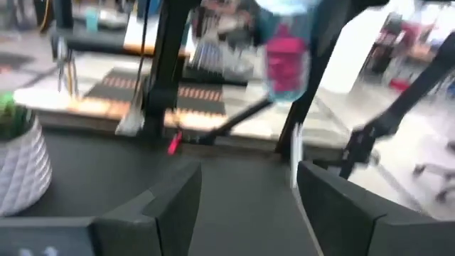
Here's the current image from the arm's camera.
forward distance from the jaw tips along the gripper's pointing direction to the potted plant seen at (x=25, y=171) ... 210 mm
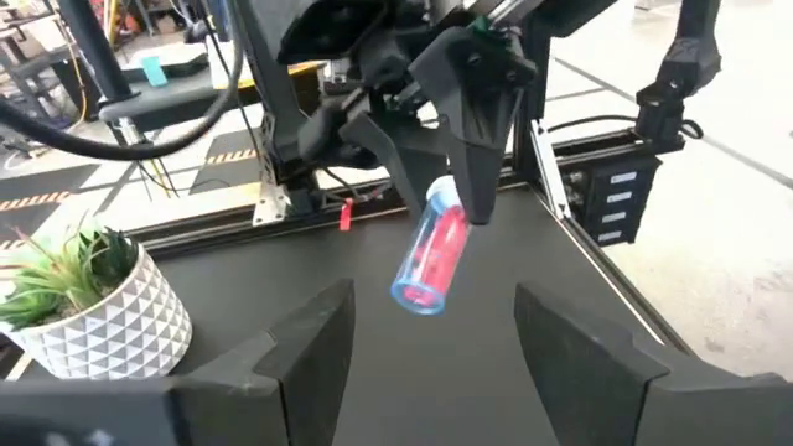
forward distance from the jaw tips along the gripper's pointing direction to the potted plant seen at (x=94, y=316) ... 215 mm
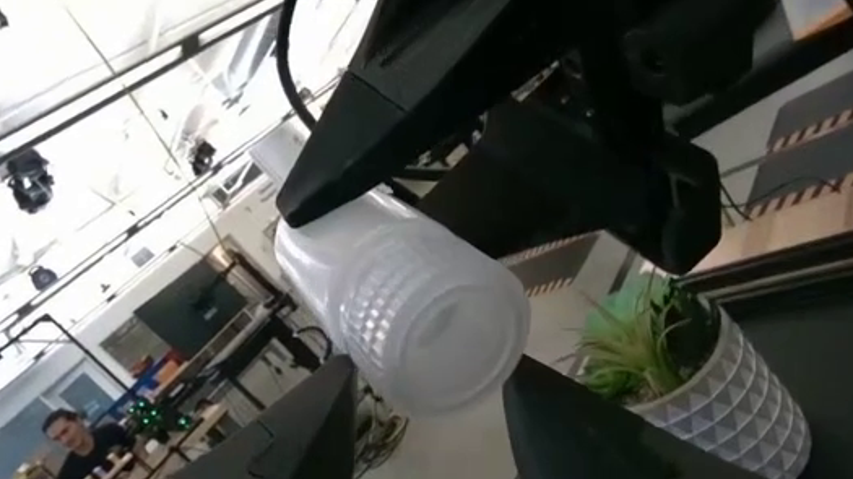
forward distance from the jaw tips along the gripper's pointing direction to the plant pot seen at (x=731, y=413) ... 224 mm
